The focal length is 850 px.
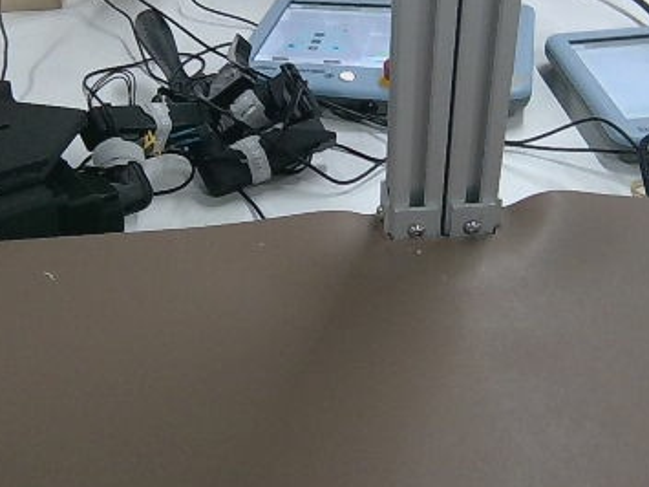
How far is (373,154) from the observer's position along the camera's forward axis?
779 mm

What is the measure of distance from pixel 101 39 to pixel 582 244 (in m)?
0.680

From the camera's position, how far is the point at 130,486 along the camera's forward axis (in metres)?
0.385

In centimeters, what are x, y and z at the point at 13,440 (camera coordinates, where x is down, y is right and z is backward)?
(9.2, -14.6, -40.4)

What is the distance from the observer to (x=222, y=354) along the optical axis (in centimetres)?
44.4

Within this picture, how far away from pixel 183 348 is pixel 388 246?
0.135 m

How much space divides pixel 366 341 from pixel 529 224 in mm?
135

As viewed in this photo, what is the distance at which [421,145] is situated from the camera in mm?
469

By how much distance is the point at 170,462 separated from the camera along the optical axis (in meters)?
0.394

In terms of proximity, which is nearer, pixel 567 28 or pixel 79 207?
pixel 79 207

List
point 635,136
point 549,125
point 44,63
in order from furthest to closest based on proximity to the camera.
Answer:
point 44,63
point 549,125
point 635,136

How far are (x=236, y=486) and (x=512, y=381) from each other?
0.467ft

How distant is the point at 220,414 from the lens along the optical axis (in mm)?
414

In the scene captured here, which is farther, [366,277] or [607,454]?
[366,277]

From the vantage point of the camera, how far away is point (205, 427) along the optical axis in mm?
409

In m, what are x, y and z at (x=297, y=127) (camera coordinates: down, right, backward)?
(-0.101, -0.024, -0.735)

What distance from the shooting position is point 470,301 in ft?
1.534

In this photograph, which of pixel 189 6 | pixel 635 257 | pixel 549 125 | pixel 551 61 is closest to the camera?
pixel 635 257

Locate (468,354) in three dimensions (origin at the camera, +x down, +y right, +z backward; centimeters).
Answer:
(5.6, 7.3, -43.9)

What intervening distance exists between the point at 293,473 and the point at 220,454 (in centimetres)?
3.5

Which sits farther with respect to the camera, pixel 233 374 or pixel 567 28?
pixel 567 28

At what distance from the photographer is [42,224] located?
0.545 m

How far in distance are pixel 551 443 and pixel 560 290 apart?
0.103 metres
